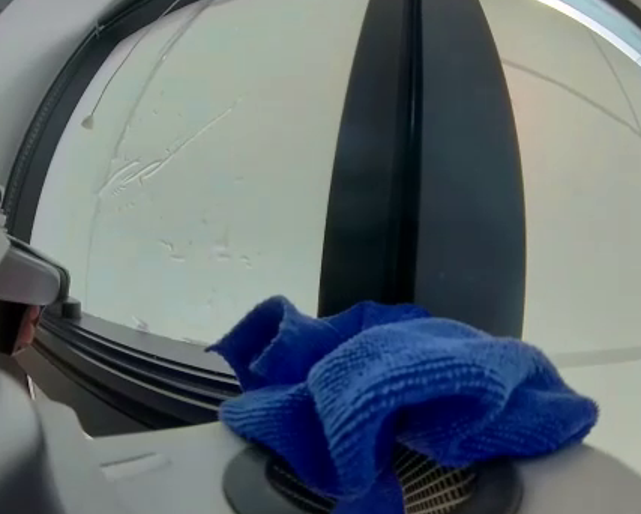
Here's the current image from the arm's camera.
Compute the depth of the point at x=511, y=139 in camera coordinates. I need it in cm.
10.6 cm
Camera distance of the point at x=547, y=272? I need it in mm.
161 mm
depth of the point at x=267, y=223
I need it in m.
0.228 m
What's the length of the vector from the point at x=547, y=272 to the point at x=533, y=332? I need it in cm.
6.7 cm
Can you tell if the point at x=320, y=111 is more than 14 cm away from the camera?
yes
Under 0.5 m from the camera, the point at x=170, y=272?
yes
